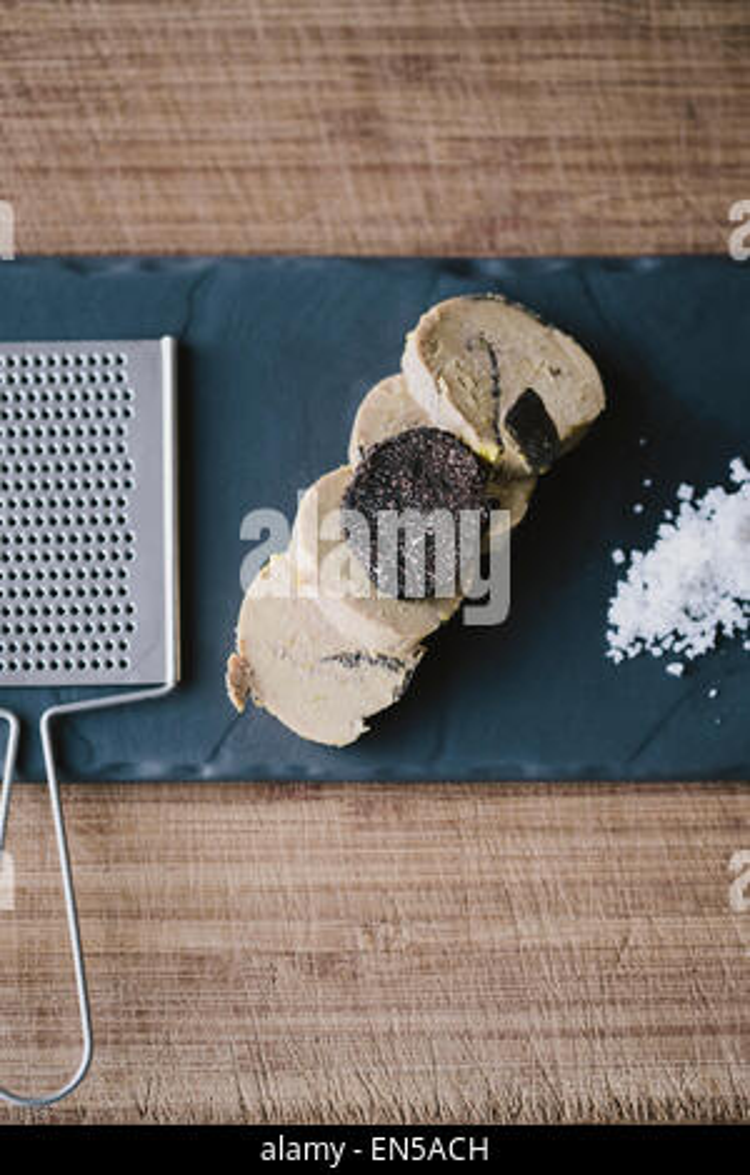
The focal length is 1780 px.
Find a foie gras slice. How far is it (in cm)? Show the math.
Location: (503, 381)
Edge pixels: (416, 328), (586, 428)
Size in pixels = √((586 − 416)² + (428 − 328)²) = 197 px
True size ≈ 5.7 cm
Depth = focal length × true size / size in pixels = 1780 × 5.7 / 197 = 51.5 cm
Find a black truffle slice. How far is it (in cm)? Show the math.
Location: (416, 513)
Edge pixels: (401, 598), (431, 428)
Size in pixels = √((431 − 401)² + (598 − 428)²) = 173 px
True size ≈ 4.8 cm
Depth = focal length × true size / size in pixels = 1780 × 4.8 / 173 = 49.4 cm
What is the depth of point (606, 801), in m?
0.533
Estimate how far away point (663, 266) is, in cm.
53.6
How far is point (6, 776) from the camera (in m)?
0.522
